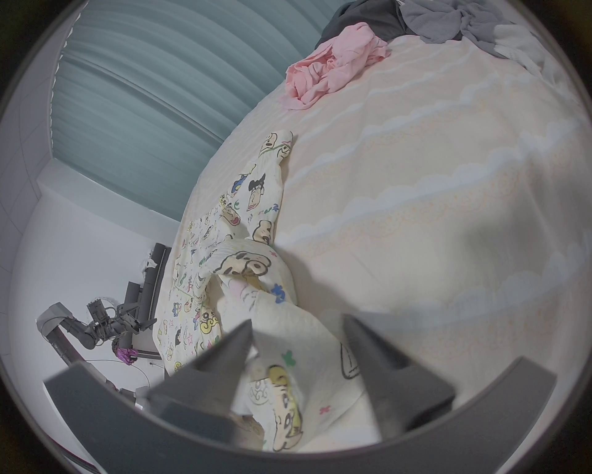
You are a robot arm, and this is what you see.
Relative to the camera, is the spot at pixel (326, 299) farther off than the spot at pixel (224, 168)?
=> No
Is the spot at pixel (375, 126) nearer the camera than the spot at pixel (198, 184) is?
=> Yes
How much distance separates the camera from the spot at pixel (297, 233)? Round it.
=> Approximately 15 centimetres
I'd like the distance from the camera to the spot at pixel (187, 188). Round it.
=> Approximately 169 centimetres
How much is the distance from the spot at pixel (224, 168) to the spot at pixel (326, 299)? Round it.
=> Approximately 64 centimetres
